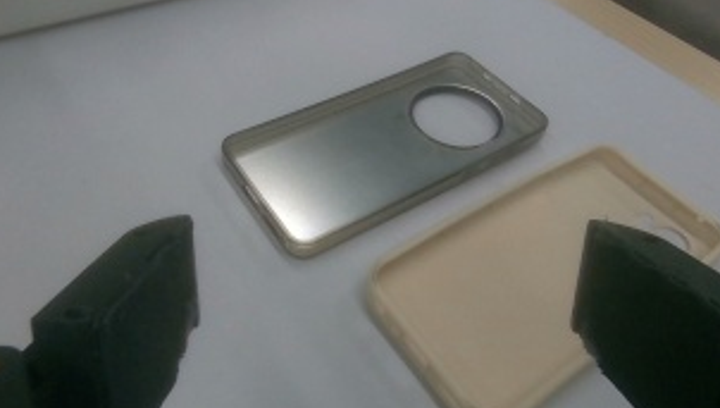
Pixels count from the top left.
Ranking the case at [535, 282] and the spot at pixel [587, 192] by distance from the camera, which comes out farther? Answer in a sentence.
Between the spot at pixel [587, 192] and the case at [535, 282], the one that lies farther from the camera is the spot at pixel [587, 192].
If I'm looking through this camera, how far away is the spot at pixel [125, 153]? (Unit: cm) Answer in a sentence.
The spot at pixel [125, 153] lies at roughly 25.4 cm from the camera.
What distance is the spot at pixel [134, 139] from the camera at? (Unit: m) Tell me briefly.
The spot at pixel [134, 139] sits 0.261 m from the camera.
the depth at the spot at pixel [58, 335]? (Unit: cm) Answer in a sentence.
The estimated depth of the spot at pixel [58, 335] from the camera is 6.1 cm.
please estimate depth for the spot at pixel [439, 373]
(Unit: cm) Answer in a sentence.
Seen from the camera, the spot at pixel [439, 373] lies at a depth of 19.7 cm.
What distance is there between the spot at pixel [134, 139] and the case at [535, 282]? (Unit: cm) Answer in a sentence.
From the spot at pixel [134, 139] to the case at [535, 282] it is 20.7 cm.
